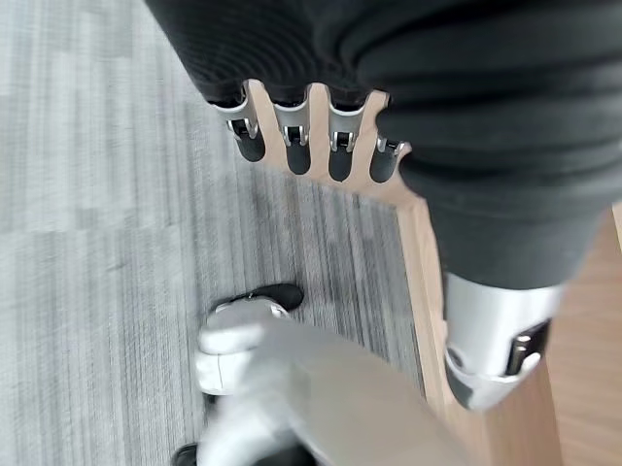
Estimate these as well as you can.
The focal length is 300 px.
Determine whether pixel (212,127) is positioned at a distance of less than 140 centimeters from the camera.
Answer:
yes
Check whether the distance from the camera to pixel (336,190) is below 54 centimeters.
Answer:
no
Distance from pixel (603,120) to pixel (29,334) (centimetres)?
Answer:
71.4 centimeters
